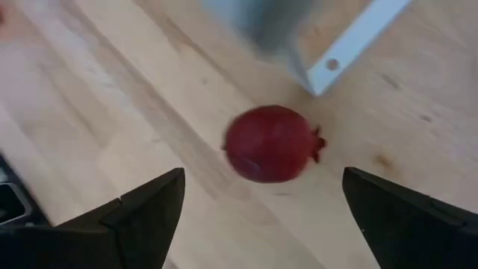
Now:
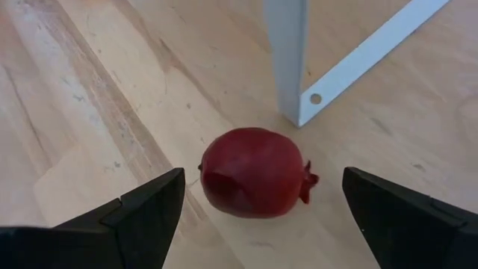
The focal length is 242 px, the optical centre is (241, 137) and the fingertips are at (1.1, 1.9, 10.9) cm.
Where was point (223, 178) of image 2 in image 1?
[243, 158]
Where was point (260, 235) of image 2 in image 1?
[281, 188]
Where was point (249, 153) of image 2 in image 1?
[262, 134]
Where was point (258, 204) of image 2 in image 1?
[272, 174]
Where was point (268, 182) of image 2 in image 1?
[281, 158]
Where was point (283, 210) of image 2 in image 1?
[294, 175]
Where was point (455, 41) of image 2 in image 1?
out of view
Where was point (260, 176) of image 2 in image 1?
[274, 153]
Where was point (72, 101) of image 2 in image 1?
[103, 88]
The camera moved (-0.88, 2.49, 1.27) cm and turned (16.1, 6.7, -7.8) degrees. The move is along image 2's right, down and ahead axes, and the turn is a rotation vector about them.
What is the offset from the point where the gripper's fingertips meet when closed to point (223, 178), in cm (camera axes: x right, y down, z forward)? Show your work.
Same point in image 1: (243, 158)
Lens distortion: small
Corrected for the turn = (243, 158) rotated by (-16.1, -6.7, 7.8) degrees = (206, 229)
Shift in y = 229 − 178 = 51 px
Pixels from centre = 229 − 137 = 92 px
Depth = (focal length × move down − pixels from centre × move ahead) / shift = (242 × 2.49 − 92 × 1.27) / 51 = (602.58 − 116.84) / 51 = 485.74 / 51 = 9.5 cm
Right of the camera = (x − centre x) × depth / focal length = (223 − 241) × 9.5 / 242 = -0.7 cm
Down from the camera = (y − centre y) × depth / focal length = (178 − 137) × 9.5 / 242 = 1.6 cm
From the fingertips = (right, down, depth) − fingertips = (-0.7, 1.6, 9.5) − (1.1, 1.9, 10.9) = (-1.8, -0.3, -1.4) cm
If I closed now, would that point be between the fingertips? yes
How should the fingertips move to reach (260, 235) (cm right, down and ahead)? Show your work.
Same point in image 1: (281, 188)
Lens distortion: small
Corrected for the turn = (281, 188) rotated by (-16.1, -6.7, 7.8) degrees = (242, 268)
Shift in y = 268 − 235 = 33 px
Pixels from centre = 268 − 137 = 131 px
Depth = (focal length × move down − pixels from centre × move ahead) / shift = (242 × 2.49 − 131 × 1.27) / 33 = (602.58 − 166.37) / 33 = 436.21 / 33 = 13.2 cm
Right of the camera = (x − centre x) × depth / focal length = (260 − 241) × 13.2 / 242 = 1.0 cm
Down from the camera = (y − centre y) × depth / focal length = (235 − 137) × 13.2 / 242 = 5.3 cm
From the fingertips = (right, down, depth) − fingertips = (1.0, 5.3, 13.2) − (1.1, 1.9, 10.9) = (-0.1, 3.4, 2.3) cm
If I closed now, would that point be between the fingertips? no
